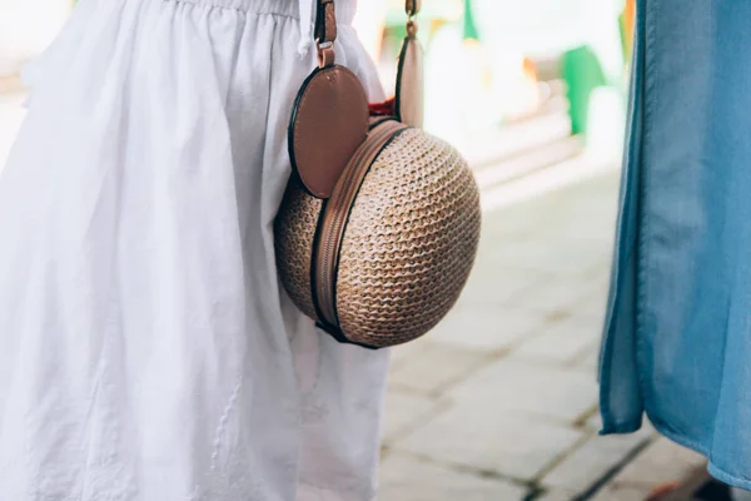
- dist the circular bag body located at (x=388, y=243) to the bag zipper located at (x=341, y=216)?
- Roughly 1.7in in a straight line.
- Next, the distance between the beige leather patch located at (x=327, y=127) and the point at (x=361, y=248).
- About 3.7in.
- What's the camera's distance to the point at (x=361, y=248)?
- About 39.3in from the camera.
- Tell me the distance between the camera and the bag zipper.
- The bag zipper sits about 39.7in away.
